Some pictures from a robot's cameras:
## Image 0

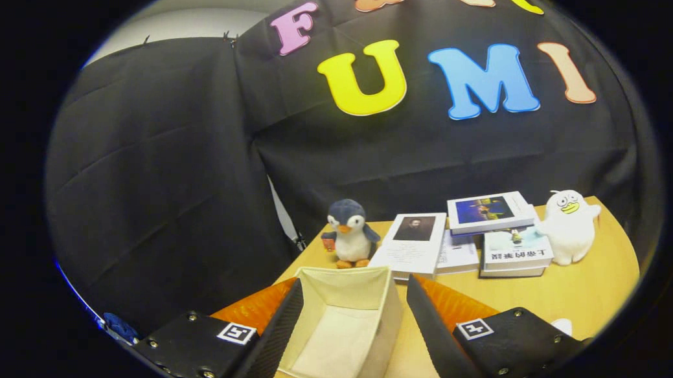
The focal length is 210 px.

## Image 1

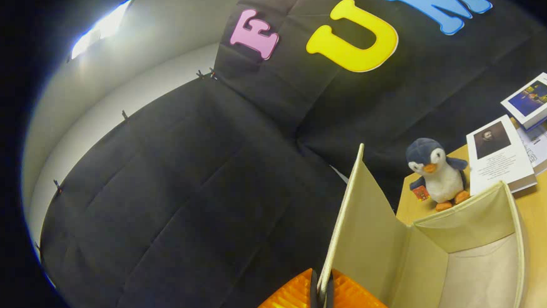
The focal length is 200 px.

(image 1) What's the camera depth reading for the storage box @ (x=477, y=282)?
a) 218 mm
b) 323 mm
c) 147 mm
c
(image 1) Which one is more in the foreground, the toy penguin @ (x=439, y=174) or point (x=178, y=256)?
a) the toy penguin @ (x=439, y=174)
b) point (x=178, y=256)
a
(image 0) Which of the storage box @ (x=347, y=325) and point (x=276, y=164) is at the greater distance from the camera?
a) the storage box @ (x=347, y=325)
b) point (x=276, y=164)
b
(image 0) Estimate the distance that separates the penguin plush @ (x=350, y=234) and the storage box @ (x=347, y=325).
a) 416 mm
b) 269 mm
b
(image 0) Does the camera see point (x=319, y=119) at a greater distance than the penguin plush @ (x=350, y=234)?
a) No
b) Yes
b
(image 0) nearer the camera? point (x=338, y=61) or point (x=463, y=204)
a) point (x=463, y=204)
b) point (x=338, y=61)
a
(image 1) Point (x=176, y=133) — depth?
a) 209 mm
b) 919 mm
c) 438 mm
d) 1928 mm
b
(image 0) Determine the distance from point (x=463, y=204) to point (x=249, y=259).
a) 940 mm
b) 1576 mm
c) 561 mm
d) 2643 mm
a
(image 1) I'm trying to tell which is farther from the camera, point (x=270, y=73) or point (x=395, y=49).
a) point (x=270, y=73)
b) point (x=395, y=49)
a
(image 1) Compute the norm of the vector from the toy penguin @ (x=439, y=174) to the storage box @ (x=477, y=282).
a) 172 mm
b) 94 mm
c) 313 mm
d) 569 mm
c
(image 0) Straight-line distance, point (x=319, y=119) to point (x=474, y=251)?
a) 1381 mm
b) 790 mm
b
